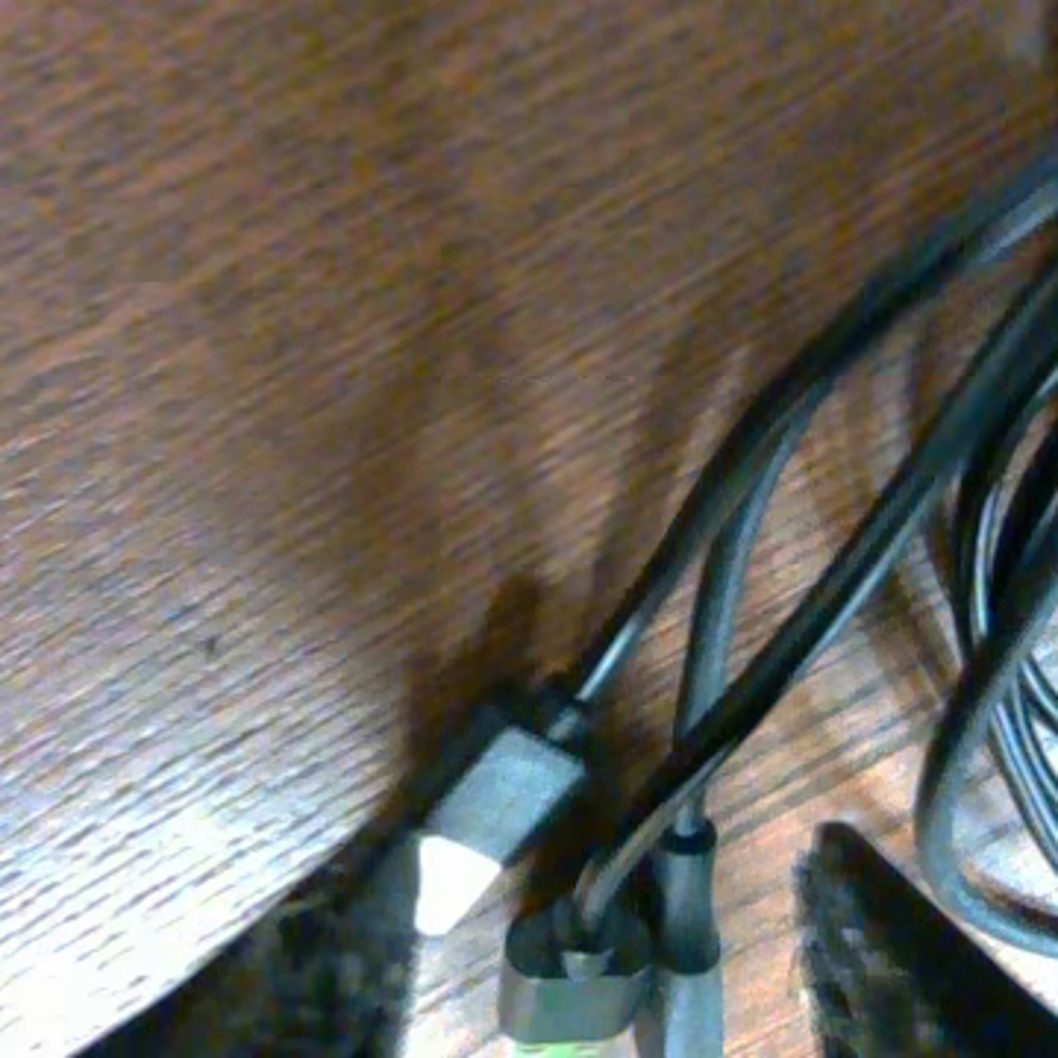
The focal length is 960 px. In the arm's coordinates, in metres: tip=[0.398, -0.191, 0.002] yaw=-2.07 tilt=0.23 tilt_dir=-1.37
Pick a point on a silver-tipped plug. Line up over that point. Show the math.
Silver-tipped plug: pixel (474, 824)
Going straight down, the gripper lands at: (618, 855)
Error right in the picture ≈ -0.014 m
Error up in the picture ≈ 0.003 m
Picture right, in the arm's axes = (cos(yaw), sin(yaw)) = (cos(-2.07), sin(-2.07)) = (-0.479, -0.878)
Picture up, in the arm's axes = (-sin(yaw), cos(yaw)) = (0.878, -0.479)
Move = error right × picture right + error up × picture up = -0.014 × (-0.479, -0.878) + 0.003 × (0.878, -0.479) = (0.009, 0.011) m
Goal = tip + move = (0.398, -0.191) + (0.009, 0.011) = (0.407, -0.180) m
Distance to move = √(0.009² + 0.011²) = 0.014 m
Lined up before the move (within 0.02 m)? 0.014 < 0.02, so yes
